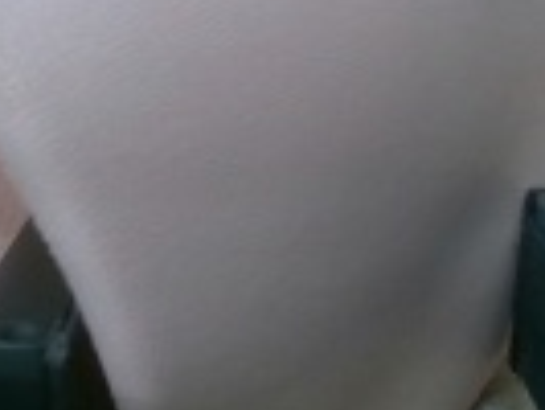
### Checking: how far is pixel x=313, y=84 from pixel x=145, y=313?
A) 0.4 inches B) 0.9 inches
B

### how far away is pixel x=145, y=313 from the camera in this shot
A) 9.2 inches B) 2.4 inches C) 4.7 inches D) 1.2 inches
B

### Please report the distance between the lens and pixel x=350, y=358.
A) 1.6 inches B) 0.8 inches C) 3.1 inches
C

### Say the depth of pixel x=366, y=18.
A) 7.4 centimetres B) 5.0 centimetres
A

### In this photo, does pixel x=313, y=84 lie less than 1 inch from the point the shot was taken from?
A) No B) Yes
A

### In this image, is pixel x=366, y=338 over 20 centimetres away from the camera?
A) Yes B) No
B

